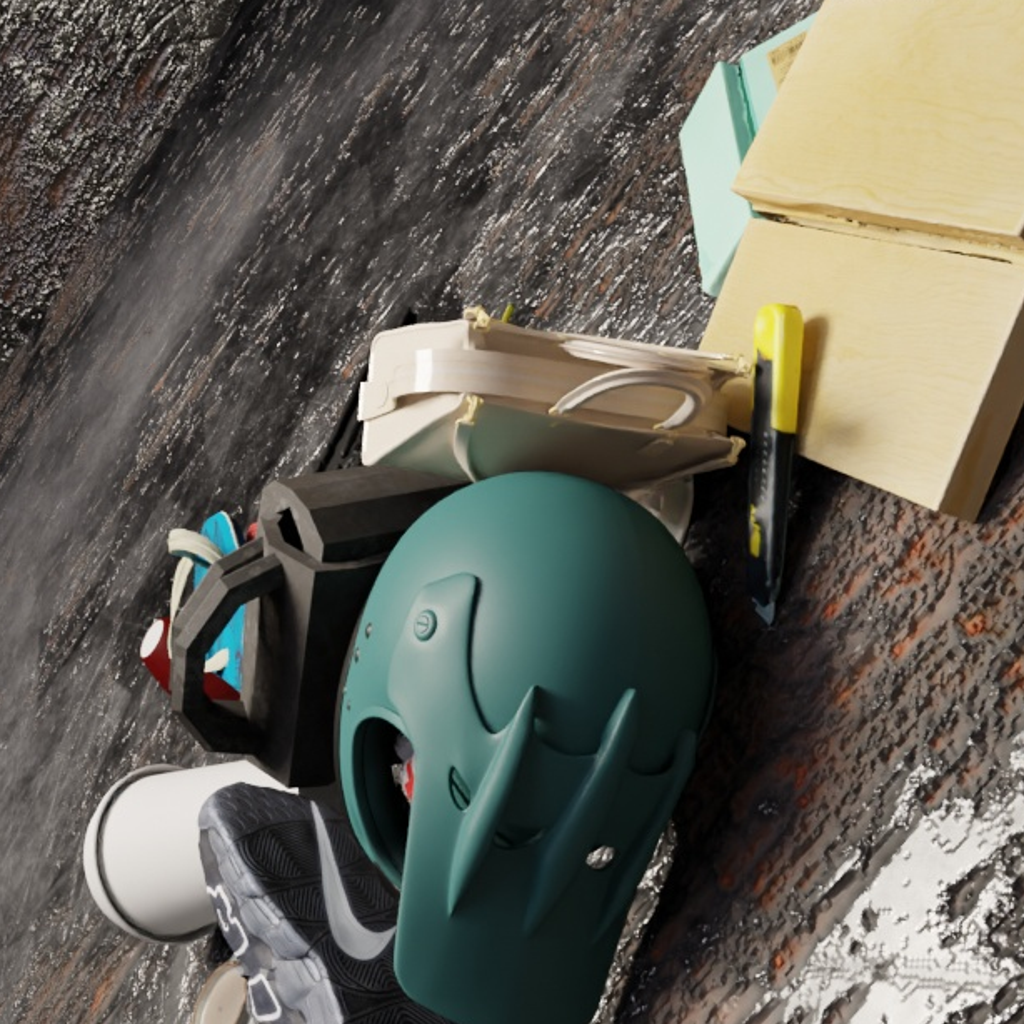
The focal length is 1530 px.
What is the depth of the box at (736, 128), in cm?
99.8
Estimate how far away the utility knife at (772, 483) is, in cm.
81.6
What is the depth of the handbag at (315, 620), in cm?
92.5
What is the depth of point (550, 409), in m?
0.78
